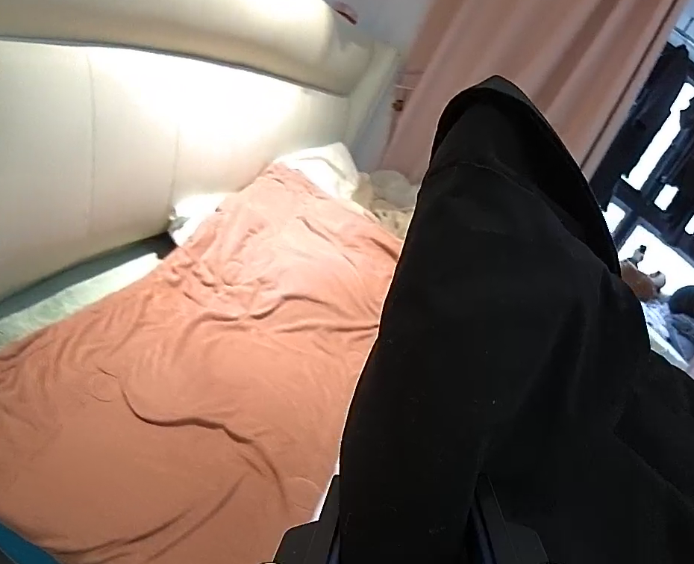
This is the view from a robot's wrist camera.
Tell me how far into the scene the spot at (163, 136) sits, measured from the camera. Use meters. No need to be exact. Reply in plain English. The depth of the spot at (163, 136) is 0.77 meters.
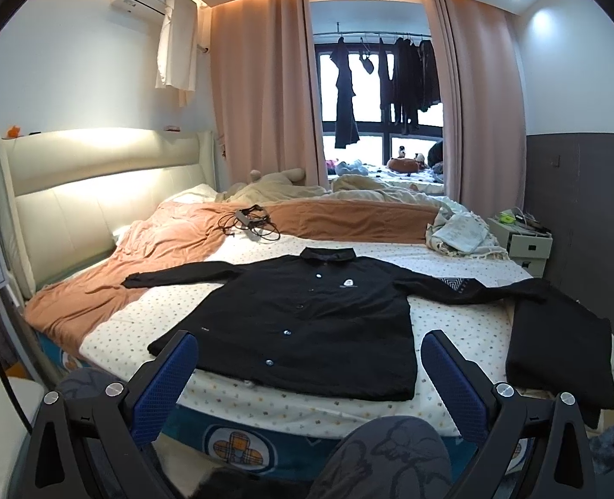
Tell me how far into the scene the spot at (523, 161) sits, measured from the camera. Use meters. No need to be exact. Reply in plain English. The depth of the spot at (523, 161) is 1.50 meters.
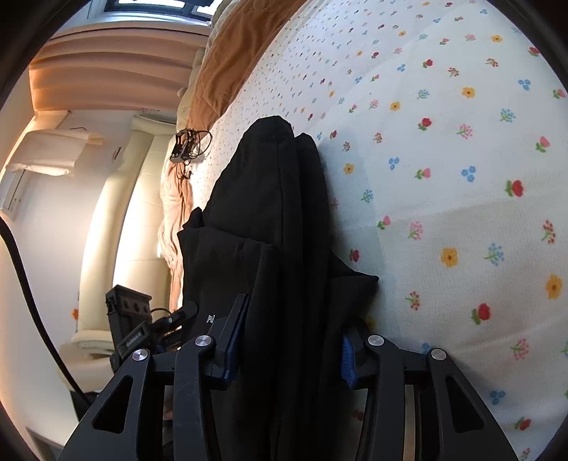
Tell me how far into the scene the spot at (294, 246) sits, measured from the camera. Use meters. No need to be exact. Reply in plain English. The depth of the spot at (294, 246) is 0.10 meters.
